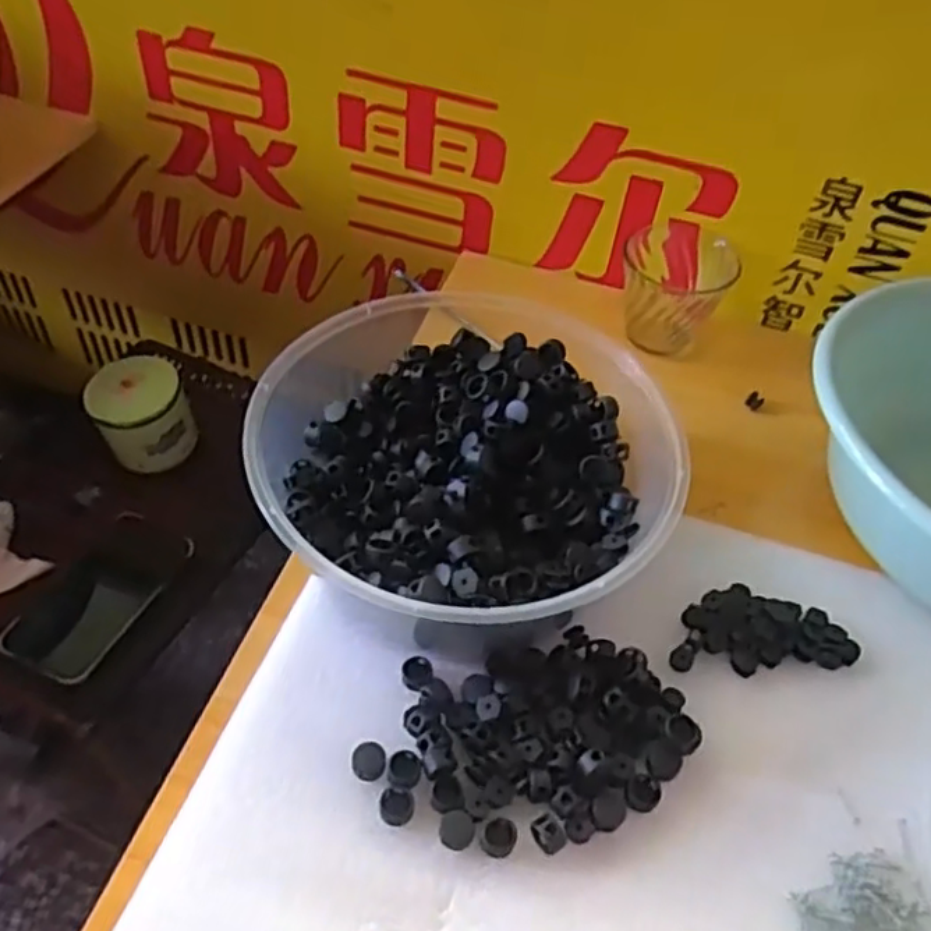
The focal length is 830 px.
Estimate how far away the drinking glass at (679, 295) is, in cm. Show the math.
Edges: (675, 222), (675, 355)
Physical span ≈ 10.6 cm
Span in the image = 355 - 222 = 133 px
Distance = focal length * physical span / span in the image = 830 * 10.6 / 133 = 66.2 cm
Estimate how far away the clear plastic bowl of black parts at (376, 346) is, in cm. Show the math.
Edges: (241, 458), (689, 458)
Physical span ≈ 27.3 cm
Span in the image = 689 - 241 = 448 px
Distance = focal length * physical span / span in the image = 830 * 27.3 / 448 = 50.6 cm
